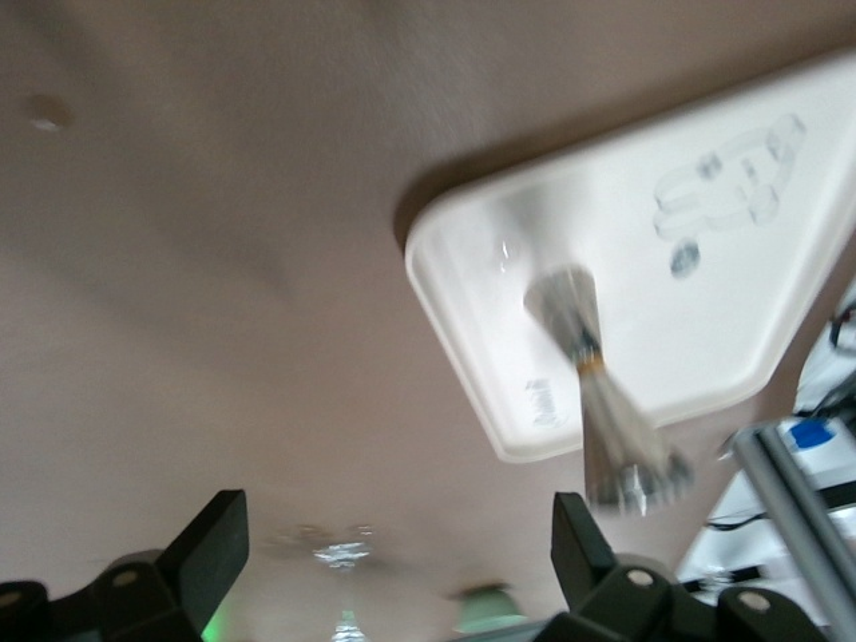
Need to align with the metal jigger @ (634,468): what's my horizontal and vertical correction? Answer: Shift it 0.093 m right and 0.000 m up.
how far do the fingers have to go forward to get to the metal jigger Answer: 0.046 m along the approach axis.
